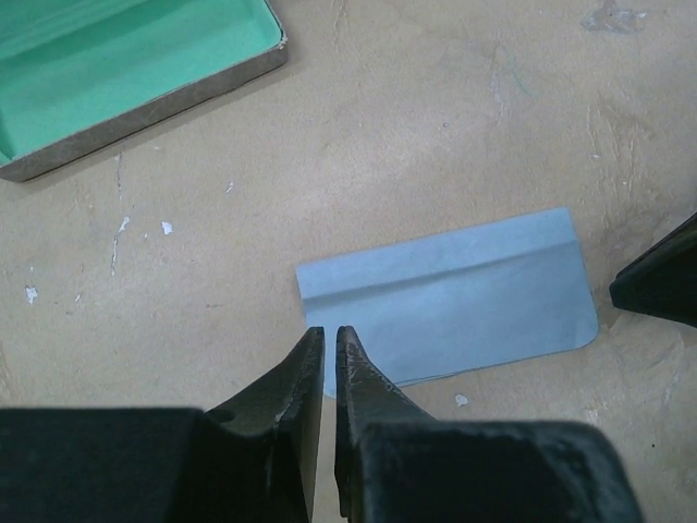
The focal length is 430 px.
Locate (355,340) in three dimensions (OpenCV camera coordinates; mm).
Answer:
(0, 22, 127)

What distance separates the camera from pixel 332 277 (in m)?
0.20

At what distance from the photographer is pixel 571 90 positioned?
229 mm

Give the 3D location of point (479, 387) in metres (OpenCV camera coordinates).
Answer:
(0.058, 0.057, 0.196)

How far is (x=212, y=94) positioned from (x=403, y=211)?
11.8 centimetres

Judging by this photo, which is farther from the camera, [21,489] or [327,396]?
[327,396]

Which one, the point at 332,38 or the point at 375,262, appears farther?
the point at 332,38

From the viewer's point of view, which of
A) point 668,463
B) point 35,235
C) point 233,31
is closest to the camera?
point 668,463

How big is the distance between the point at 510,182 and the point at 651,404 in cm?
12.4

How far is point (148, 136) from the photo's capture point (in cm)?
22.1

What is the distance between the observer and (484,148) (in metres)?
0.22

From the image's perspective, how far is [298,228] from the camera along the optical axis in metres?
0.21

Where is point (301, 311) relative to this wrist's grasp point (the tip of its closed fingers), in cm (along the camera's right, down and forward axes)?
(-1.7, -0.3, 5.4)

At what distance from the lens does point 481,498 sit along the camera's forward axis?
0.03 metres

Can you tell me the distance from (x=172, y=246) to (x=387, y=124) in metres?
0.13

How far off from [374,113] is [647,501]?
0.22m

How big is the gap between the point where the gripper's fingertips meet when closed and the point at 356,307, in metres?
0.05

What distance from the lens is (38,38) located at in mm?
217

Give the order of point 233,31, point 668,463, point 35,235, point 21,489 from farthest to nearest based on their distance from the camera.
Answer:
point 233,31, point 35,235, point 668,463, point 21,489

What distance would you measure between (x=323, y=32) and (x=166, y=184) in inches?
4.76

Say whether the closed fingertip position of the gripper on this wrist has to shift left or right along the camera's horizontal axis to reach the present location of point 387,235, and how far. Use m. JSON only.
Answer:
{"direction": "right", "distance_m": 0.025}

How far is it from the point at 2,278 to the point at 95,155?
0.07 metres

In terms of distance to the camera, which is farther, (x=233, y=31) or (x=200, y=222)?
(x=233, y=31)

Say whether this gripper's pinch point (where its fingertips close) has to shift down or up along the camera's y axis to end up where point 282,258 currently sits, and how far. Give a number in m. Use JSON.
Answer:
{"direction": "up", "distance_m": 0.028}

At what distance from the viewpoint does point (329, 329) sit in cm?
19.9

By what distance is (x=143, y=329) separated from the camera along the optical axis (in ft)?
0.66

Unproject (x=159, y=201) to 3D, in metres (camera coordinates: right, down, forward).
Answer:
(-0.099, -0.033, 0.214)
